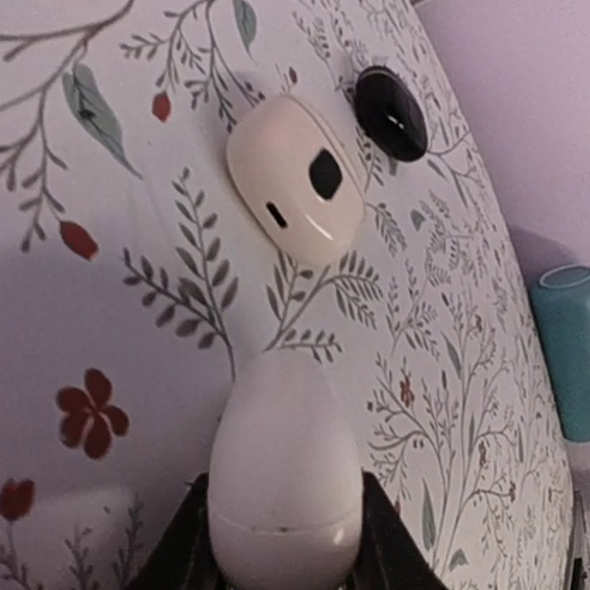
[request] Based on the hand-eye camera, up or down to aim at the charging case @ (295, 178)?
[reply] Up.
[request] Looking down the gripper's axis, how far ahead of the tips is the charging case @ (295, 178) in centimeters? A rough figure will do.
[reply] 6 cm.
